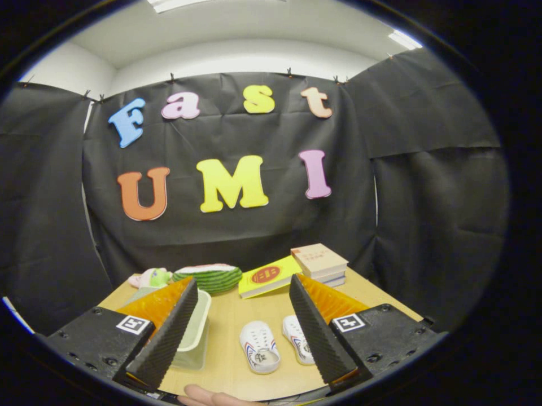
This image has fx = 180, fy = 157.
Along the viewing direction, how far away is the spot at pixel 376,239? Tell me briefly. The depth at the spot at pixel 376,239 is 110.0cm.
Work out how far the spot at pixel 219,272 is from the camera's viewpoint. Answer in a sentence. Looking through the camera, the spot at pixel 219,272 is about 66.7cm away.
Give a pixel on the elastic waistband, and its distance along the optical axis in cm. I can't tell, because I don't see any elastic waistband.
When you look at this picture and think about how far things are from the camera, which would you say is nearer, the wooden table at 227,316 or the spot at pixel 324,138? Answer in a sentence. Between the wooden table at 227,316 and the spot at pixel 324,138, the one more in the foreground is the wooden table at 227,316.
